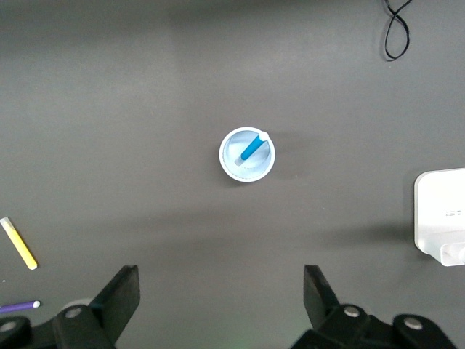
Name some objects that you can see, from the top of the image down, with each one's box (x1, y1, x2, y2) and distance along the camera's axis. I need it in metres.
1. black cable: [384, 0, 412, 61]; 0.488 m
2. white plastic device: [219, 127, 275, 182]; 0.539 m
3. blue marker: [235, 132, 269, 166]; 0.434 m
4. white plastic device: [414, 169, 465, 266]; 0.530 m
5. yellow marker: [0, 217, 38, 270]; 0.621 m
6. purple marker: [0, 300, 41, 313]; 0.658 m

